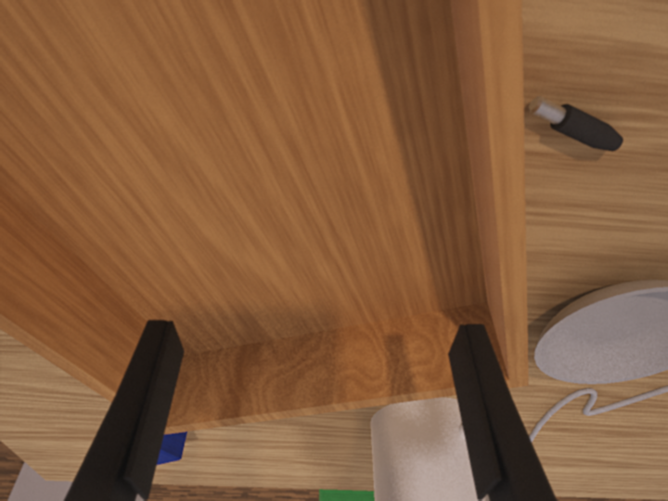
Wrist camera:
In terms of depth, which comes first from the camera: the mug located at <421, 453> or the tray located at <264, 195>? The tray
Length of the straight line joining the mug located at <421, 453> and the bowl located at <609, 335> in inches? 4.9 in
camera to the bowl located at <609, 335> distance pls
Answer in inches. 9.4 in
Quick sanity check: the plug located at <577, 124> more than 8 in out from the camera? No
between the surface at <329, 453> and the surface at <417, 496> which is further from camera The surface at <329, 453>
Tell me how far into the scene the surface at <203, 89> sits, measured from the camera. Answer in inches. 5.6 in
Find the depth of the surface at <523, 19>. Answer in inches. 5.1 in
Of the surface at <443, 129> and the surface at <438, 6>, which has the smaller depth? The surface at <438, 6>
